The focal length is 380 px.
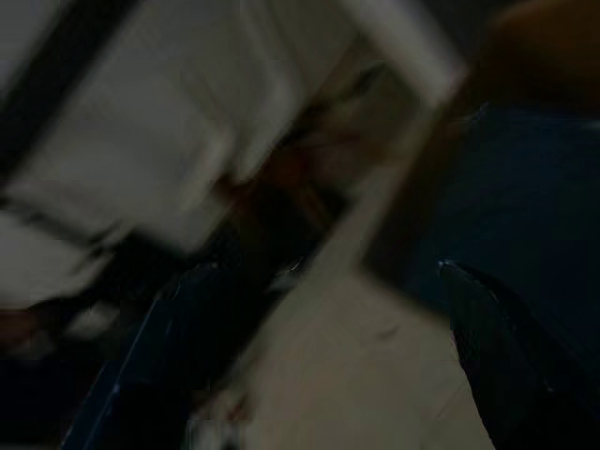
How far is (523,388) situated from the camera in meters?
0.068

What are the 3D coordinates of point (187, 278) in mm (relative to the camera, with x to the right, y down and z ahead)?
(-25, 13, 84)

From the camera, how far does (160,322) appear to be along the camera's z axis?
0.072 metres

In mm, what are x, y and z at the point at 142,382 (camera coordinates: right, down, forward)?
(-26, 27, 63)

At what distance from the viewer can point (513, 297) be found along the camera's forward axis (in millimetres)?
84

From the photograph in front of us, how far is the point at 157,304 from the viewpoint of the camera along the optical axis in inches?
2.96

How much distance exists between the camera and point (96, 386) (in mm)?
64

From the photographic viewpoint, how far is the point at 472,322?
8.9 cm

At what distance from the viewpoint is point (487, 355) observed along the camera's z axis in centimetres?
8.0

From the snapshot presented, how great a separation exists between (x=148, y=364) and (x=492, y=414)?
0.068 metres

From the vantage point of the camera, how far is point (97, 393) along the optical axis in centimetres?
6.3

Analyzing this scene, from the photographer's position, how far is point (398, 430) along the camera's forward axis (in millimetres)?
776

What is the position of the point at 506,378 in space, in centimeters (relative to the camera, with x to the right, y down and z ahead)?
(4.0, 3.0, 7.3)
